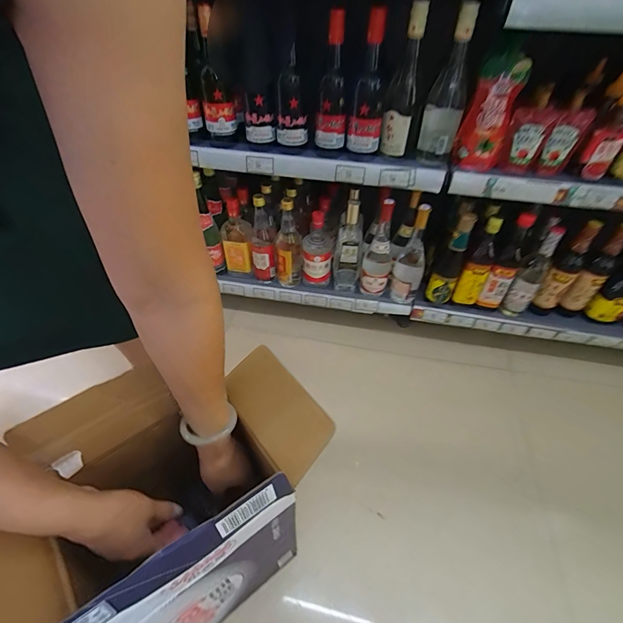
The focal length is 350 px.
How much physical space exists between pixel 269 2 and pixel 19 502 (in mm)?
784

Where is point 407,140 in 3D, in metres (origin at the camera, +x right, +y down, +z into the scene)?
(0.198, -0.352, 0.711)

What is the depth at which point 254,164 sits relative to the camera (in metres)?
0.775

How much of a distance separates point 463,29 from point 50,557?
0.932 m

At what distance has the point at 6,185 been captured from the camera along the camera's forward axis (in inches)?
15.71

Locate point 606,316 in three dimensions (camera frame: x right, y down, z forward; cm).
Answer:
(76.5, 1.3, 89.8)

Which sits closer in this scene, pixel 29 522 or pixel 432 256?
pixel 29 522

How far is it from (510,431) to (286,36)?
993 mm

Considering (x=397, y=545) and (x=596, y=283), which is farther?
(x=596, y=283)

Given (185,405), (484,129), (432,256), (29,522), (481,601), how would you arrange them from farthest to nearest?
(432,256) → (484,129) → (481,601) → (185,405) → (29,522)

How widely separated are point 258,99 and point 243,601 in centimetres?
94.1

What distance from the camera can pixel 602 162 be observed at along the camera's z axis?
0.670 metres

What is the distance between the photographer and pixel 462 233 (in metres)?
0.792

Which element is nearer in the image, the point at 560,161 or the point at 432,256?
the point at 560,161

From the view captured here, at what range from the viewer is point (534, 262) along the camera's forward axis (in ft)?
2.696

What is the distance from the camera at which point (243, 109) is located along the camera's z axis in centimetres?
76.1

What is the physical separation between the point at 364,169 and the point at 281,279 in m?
0.361

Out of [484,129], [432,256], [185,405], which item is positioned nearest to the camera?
[185,405]

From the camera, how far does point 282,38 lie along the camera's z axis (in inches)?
24.87

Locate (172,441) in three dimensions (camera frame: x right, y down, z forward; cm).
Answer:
(-20.1, 18.8, 50.0)

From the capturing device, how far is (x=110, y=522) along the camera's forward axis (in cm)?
36.0

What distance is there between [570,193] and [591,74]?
0.218 m

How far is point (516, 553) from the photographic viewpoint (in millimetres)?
660
